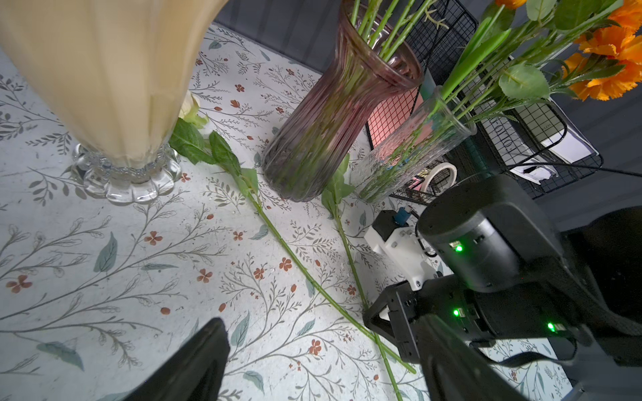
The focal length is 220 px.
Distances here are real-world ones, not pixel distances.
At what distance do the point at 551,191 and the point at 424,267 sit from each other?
1.733 ft

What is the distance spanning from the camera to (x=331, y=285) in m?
0.31

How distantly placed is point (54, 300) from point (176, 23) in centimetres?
21.9

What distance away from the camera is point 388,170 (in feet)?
1.18

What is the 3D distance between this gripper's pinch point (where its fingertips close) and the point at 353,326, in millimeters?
231

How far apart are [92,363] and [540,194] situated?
2.687 ft

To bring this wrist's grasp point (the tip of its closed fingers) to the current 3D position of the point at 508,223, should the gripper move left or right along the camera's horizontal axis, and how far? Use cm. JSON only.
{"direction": "right", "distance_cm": 12.0}

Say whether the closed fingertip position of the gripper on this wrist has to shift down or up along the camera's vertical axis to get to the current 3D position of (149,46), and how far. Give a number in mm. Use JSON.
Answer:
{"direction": "up", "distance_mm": 124}

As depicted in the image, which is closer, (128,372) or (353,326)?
(128,372)

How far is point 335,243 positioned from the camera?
1.123ft

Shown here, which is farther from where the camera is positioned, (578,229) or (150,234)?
(150,234)

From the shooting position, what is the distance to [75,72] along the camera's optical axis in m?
0.12

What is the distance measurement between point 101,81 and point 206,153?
0.16 meters

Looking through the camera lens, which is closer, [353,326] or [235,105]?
[353,326]

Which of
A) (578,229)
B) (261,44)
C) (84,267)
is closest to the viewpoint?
(578,229)

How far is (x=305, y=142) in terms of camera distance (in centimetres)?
25.8

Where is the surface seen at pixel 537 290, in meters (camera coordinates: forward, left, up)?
(0.159, -0.153, -0.060)

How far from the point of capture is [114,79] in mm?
126

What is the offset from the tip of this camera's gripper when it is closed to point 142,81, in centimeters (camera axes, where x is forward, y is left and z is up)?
(3.7, 10.5, 11.6)

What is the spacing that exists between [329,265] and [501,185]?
0.736 ft

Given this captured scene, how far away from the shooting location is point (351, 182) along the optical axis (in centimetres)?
41.5

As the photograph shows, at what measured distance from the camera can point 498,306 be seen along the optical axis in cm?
17.8

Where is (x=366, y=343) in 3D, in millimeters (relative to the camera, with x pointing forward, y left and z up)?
(295, -60, -175)

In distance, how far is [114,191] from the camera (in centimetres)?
22.4

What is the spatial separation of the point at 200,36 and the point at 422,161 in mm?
297

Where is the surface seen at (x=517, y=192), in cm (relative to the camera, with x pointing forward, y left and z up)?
(14.7, -12.9, 0.4)

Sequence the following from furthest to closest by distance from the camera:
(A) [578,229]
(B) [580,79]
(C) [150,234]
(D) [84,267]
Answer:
1. (B) [580,79]
2. (C) [150,234]
3. (D) [84,267]
4. (A) [578,229]
